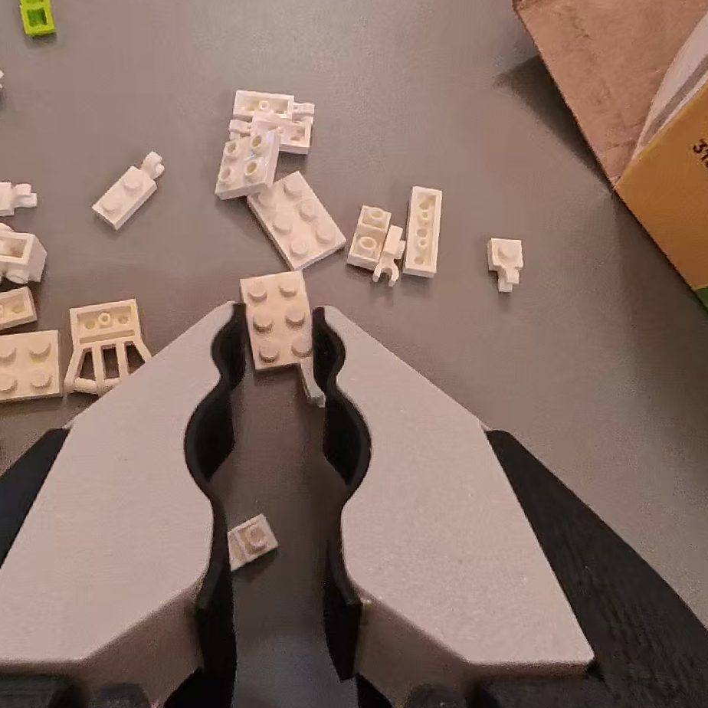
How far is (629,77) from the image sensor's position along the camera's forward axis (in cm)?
18.6

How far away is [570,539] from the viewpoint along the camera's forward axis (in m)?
0.08

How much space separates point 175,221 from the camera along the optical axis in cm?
15.9

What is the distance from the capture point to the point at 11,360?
0.452ft

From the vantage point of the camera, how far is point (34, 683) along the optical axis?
0.06 meters

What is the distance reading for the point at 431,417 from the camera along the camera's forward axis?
0.329ft

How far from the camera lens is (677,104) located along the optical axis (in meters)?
0.17

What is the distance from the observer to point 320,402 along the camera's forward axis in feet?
0.48

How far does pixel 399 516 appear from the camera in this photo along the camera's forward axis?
82mm
